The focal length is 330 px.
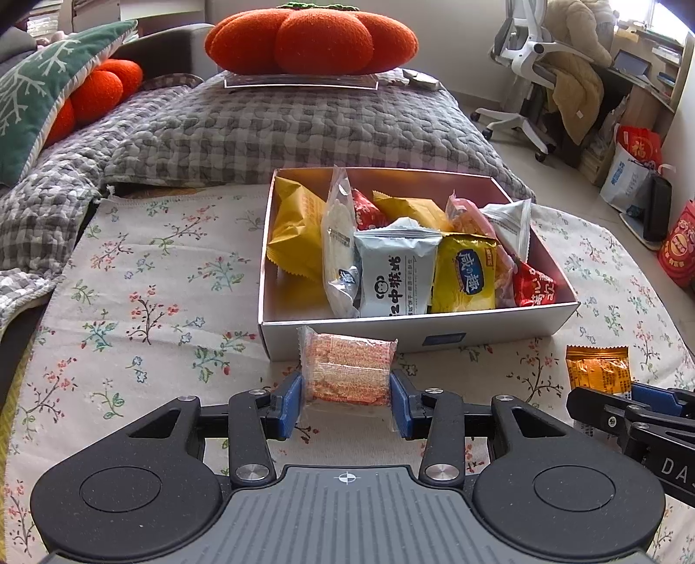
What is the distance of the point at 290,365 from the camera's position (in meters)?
0.223

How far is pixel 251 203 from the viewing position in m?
0.335

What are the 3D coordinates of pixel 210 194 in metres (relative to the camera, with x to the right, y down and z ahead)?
(-0.162, -0.124, 0.343)

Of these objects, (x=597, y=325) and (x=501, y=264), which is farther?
(x=597, y=325)

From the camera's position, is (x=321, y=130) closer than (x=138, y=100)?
Yes

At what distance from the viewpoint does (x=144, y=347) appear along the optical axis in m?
0.215

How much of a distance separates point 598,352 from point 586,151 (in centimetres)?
194.4

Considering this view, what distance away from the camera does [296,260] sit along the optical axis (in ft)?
0.766

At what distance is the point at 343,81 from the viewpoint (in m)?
0.409

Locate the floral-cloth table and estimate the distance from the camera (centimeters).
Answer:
(143, 303), 24.0 centimeters

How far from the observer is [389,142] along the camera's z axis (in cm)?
35.5

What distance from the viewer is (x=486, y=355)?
0.238 meters

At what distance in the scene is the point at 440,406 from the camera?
0.092 metres

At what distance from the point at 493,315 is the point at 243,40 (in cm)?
47.9

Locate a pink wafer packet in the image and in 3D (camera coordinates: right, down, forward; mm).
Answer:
(347, 372), at (0, 32, 139)

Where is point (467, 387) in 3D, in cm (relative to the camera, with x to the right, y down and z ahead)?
(8.7, 6.4, 22.0)

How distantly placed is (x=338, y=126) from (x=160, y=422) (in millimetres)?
370

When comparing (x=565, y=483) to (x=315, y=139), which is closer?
(x=565, y=483)

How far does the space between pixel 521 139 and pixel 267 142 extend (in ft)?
6.082
